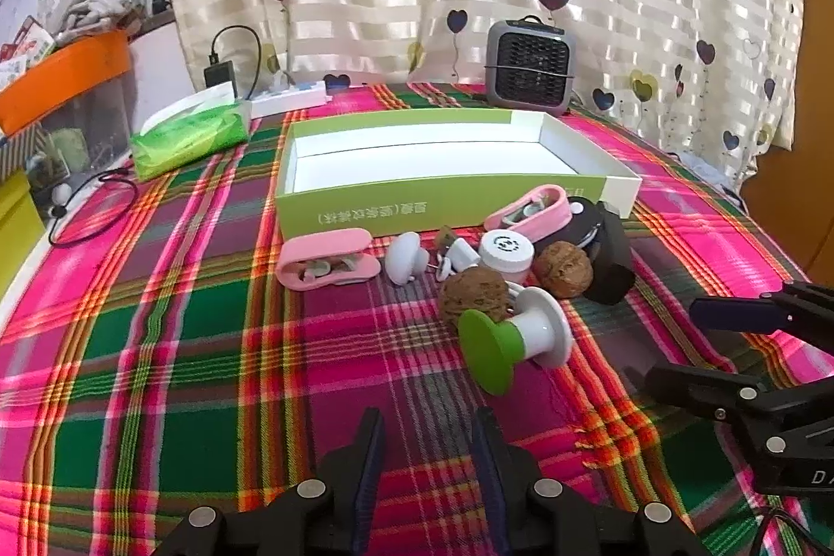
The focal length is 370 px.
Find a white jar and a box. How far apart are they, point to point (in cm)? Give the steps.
White jar: at (505, 249), depth ~ 17.6 cm
Box: at (372, 166), depth ~ 27.5 cm
Offset in the image plane ~ 12.2 cm
Depth offset = 27.5 - 17.6 = 9.9 cm
Distance = sqrt(offset in the image plane**2 + depth offset**2) = sqrt(12.2**2 + 9.9**2) = 15.7 cm
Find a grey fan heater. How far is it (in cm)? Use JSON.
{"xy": [531, 56], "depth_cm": 36.9}
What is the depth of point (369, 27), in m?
0.435
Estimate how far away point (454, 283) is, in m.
0.153
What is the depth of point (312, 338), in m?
0.158
